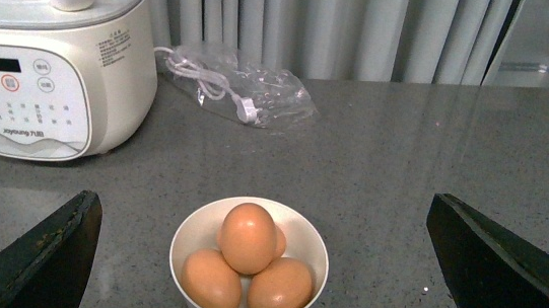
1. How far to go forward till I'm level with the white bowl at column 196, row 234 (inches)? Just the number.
6.5
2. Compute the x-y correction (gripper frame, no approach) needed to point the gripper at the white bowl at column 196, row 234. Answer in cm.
3.2 to the left and 18.6 down
